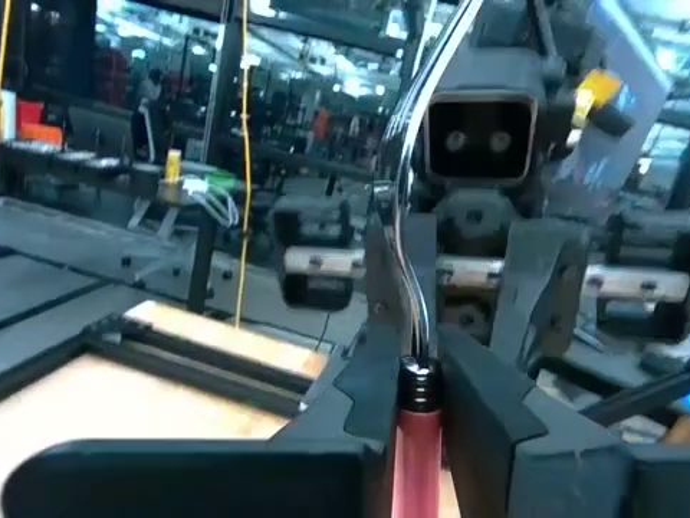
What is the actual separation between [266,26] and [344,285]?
356.9 cm

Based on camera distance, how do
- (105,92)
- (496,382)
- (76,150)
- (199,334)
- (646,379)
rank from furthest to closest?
(105,92)
(76,150)
(646,379)
(199,334)
(496,382)

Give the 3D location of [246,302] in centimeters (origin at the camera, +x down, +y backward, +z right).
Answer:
(25.2, -270.3, -56.0)

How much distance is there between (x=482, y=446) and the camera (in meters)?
0.069

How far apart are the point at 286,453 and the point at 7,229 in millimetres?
3767

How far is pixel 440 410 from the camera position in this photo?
0.090 metres

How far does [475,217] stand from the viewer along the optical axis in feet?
0.645

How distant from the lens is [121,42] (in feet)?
10.725

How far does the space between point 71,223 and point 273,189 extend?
1495mm

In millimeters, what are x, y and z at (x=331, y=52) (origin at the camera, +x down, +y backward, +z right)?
(-1471, -3333, -93)

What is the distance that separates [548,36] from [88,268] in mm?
3087

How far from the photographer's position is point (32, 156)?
1.880 meters

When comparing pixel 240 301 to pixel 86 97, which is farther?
pixel 86 97

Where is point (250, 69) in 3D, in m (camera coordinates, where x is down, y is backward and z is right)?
(-1.359, -3.390, -0.672)

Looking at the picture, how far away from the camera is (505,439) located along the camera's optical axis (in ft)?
0.196

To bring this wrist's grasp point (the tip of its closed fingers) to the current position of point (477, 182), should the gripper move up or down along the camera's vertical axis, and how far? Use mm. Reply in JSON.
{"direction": "up", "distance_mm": 53}

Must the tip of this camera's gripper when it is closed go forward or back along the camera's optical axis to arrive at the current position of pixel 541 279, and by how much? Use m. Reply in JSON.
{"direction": "forward", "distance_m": 0.054}

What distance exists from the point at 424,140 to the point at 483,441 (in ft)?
0.471

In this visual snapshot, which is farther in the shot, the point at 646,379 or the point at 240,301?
the point at 240,301

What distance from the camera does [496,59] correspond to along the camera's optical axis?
188 mm

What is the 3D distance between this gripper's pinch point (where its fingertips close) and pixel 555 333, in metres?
0.097

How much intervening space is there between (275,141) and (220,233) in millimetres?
1322

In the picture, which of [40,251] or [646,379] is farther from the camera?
[40,251]

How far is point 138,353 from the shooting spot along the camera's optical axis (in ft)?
1.936

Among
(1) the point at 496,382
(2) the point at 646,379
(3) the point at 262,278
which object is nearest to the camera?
(1) the point at 496,382

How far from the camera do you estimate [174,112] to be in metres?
3.337

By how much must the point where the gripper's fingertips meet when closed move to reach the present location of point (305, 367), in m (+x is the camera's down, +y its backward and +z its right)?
(0.130, -0.538, -0.070)
